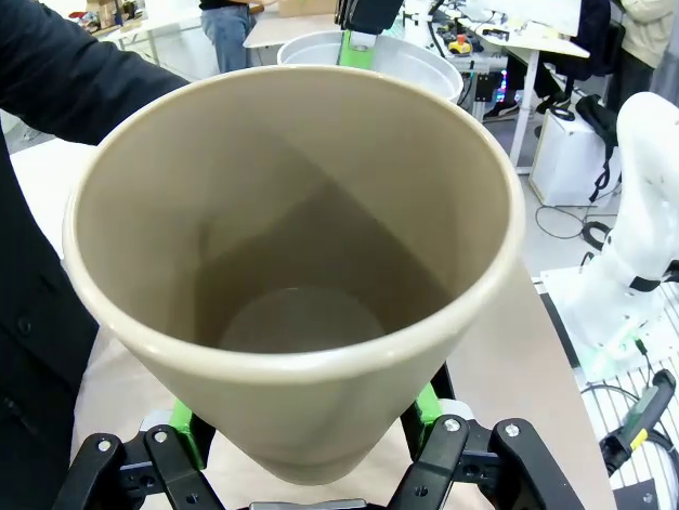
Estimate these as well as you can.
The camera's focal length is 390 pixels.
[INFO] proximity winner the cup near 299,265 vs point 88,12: The cup near 299,265
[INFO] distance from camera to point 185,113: 10 centimetres
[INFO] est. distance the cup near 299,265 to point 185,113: 8 centimetres
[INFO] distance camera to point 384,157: 12 centimetres
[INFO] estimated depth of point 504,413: 38 centimetres
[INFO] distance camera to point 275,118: 11 centimetres
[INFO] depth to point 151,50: 273 centimetres
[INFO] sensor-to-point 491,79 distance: 168 centimetres
